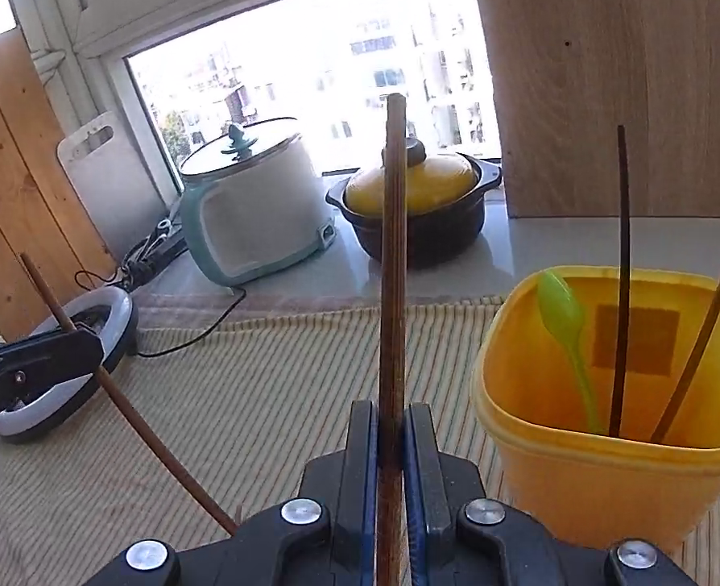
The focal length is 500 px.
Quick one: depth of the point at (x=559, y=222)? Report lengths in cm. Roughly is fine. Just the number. 55
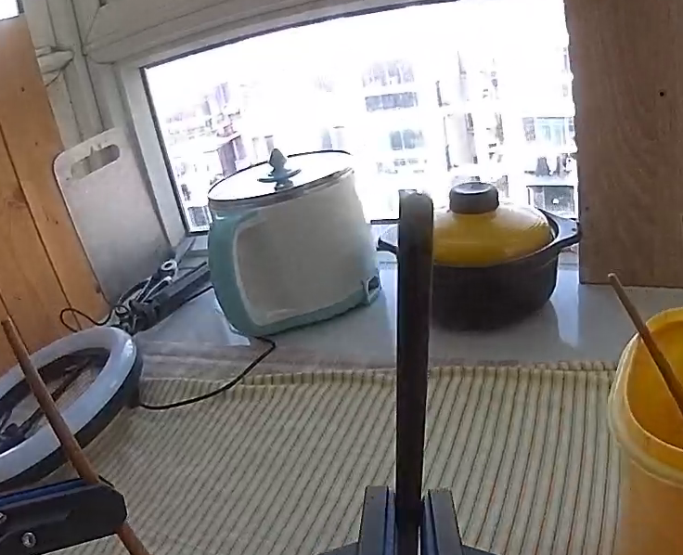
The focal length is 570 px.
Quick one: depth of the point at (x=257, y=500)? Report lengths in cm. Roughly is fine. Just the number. 39
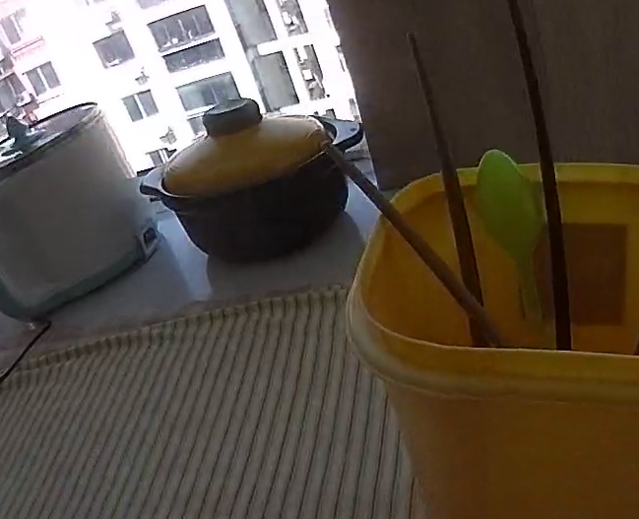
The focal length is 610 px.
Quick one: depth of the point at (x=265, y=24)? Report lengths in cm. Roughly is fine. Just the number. 62
